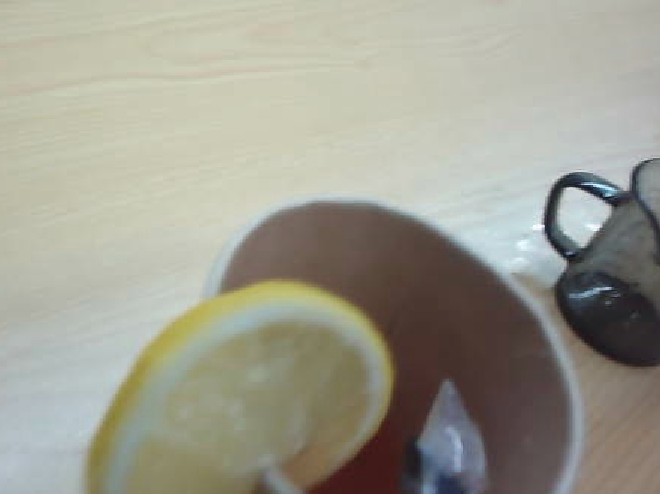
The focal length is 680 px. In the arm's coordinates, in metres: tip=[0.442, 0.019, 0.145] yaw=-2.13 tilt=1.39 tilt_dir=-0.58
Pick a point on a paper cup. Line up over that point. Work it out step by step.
Paper cup: pixel (493, 342)
Where the gripper would land: (167, 478)
Offset right in the image ~ 0.068 m
Offset up in the image ~ 0.045 m
Image right, in the arm's axes = (cos(yaw), sin(yaw)) = (cos(-2.13), sin(-2.13)) = (-0.531, -0.848)
Image up, in the arm's axes = (-sin(yaw), cos(yaw)) = (0.848, -0.531)
Move = offset right * image right + offset up * image up = 0.068 * (-0.531, -0.848) + 0.045 * (0.848, -0.531) = (0.002, -0.082) m
Goal = tip + move = (0.442, 0.019) + (0.002, -0.082) = (0.444, -0.063) m
Distance to move = sqrt(0.002**2 + (-0.082)**2) = 0.082 m
Already lined up (within 0.02 m)? 0.082 >= 0.02, so no
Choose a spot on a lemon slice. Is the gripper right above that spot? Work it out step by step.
Lemon slice: pixel (238, 414)
Where the gripper would land: (167, 478)
Offset right in the image ~ 0.009 m
Offset up in the image ~ 0.009 m
Image right, in the arm's axes = (cos(yaw), sin(yaw)) = (cos(-2.13), sin(-2.13)) = (-0.531, -0.848)
Image up, in the arm's axes = (-sin(yaw), cos(yaw)) = (0.848, -0.531)
Move = offset right * image right + offset up * image up = 0.009 * (-0.531, -0.848) + 0.009 * (0.848, -0.531) = (0.003, -0.012) m
Goal = tip + move = (0.442, 0.019) + (0.003, -0.012) = (0.445, 0.007) m
Distance to move = sqrt(0.003**2 + (-0.012)**2) = 0.012 m
Lined up (within 0.02 m)? 0.012 < 0.02, so yes
